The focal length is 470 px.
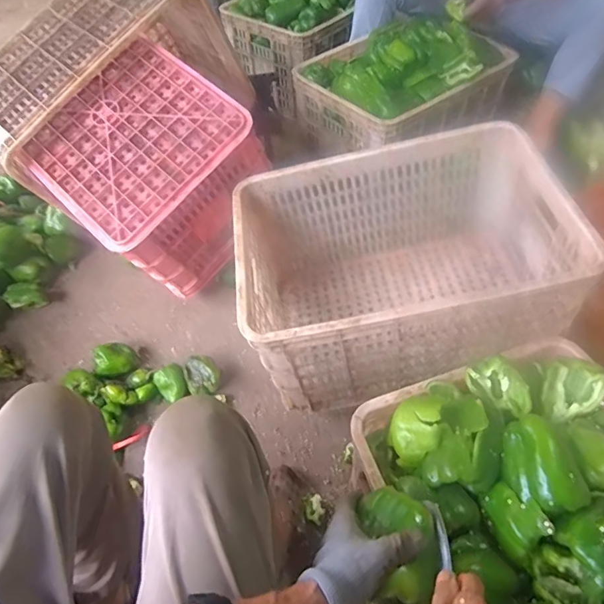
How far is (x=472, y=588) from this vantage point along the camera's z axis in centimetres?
40.9

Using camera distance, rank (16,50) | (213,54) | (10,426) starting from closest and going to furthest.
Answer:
1. (10,426)
2. (16,50)
3. (213,54)

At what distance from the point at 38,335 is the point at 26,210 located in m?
0.440

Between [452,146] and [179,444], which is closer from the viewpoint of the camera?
[179,444]

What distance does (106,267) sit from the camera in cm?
124.9

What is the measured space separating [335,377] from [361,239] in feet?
1.160

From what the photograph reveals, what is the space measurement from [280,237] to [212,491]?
2.130ft

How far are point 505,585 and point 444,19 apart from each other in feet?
4.865

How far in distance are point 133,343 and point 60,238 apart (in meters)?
0.415

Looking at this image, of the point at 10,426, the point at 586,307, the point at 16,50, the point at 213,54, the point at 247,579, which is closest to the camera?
the point at 247,579

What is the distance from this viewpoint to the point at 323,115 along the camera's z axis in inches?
49.83

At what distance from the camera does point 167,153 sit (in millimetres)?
885

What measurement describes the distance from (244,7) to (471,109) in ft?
2.793

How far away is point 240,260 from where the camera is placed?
0.752 meters

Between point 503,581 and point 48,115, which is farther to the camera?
point 48,115

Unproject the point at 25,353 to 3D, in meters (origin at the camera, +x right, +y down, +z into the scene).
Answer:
(-0.640, 0.117, 1.112)

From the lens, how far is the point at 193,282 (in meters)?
1.092

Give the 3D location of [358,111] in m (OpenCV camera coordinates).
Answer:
(0.139, -0.469, 1.136)

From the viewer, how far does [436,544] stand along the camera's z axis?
18.69 inches

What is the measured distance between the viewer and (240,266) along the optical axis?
0.746 meters

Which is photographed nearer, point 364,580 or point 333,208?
point 364,580

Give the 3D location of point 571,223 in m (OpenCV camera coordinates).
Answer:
(0.406, -0.119, 0.699)

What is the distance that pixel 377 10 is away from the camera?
140.7cm
